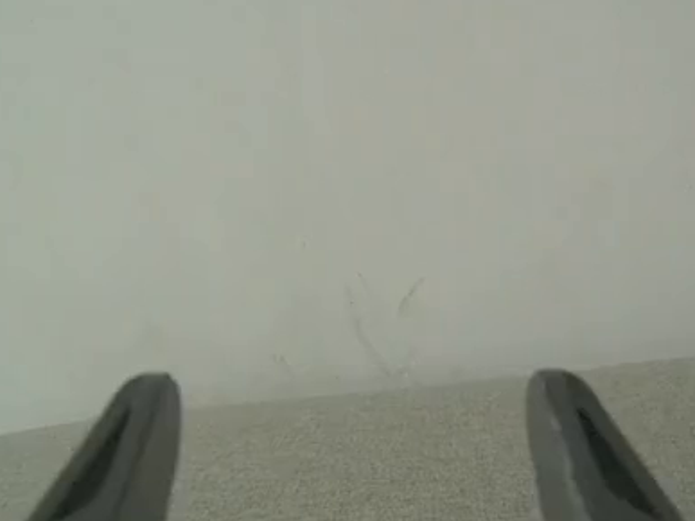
> Order the spot at 498,133 and the spot at 284,514 by distance to the camera: which is closest? Tell me briefly.
That's the spot at 284,514.
> Could you estimate how far the spot at 512,74 is from the camera in millimetres? Tell me briefly.
Roughly 494 millimetres.
> What depth would a depth sensor at the camera report for the spot at 611,92 in millimetres? Tell me briefly.
Roughly 490 millimetres.
> How far off is the spot at 293,261 from whoever took this picture in millimetres? Tell me briefly.
I'd say 570 millimetres.
> Judge whether the spot at 421,130 lies more than 400 millimetres away from the camera.
yes
